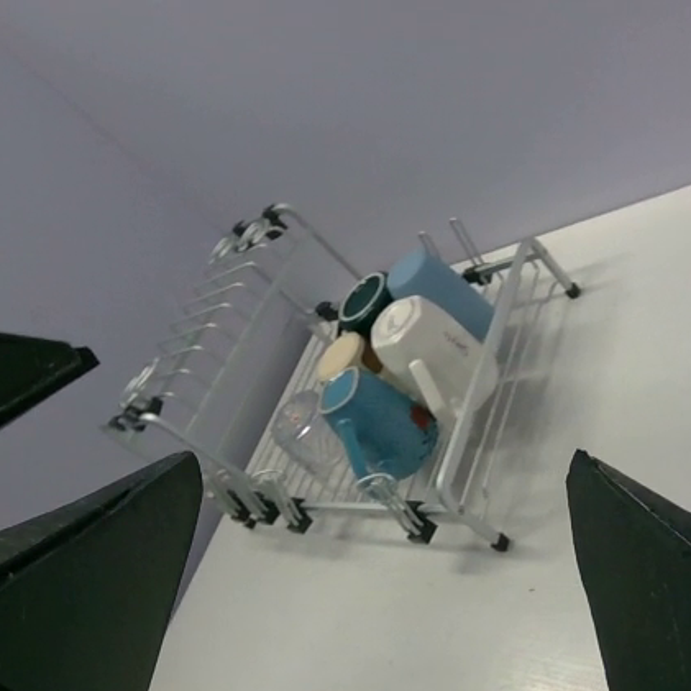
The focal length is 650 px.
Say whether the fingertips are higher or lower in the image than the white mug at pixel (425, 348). Lower.
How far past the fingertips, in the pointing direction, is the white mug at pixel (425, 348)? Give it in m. About 0.317 metres.
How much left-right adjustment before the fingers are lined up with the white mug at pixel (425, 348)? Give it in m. Right 0.023 metres.
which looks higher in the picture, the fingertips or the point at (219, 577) The fingertips.
